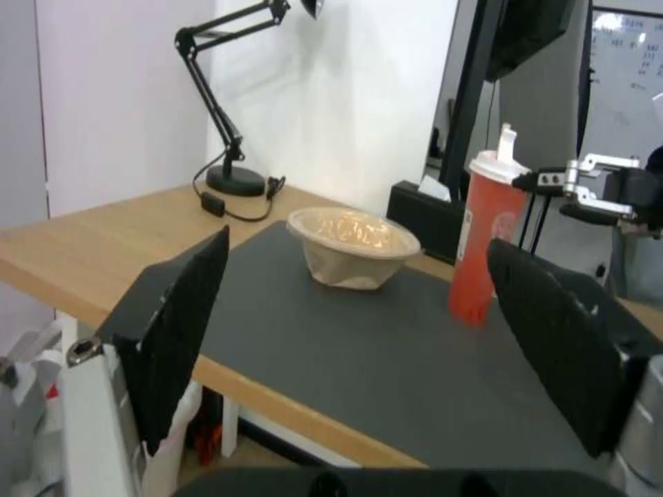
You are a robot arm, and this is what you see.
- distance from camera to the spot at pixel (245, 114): 40.2 in
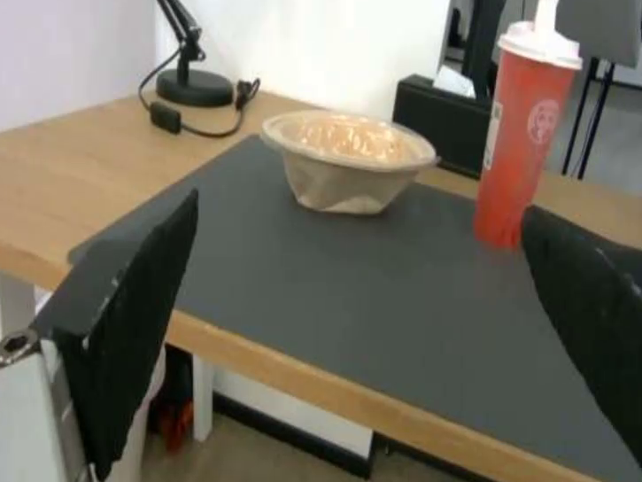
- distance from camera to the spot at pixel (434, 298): 16.0 in
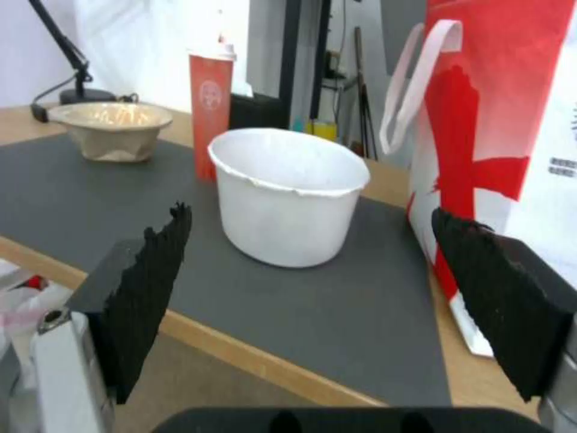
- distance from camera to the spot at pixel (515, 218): 10.9 in
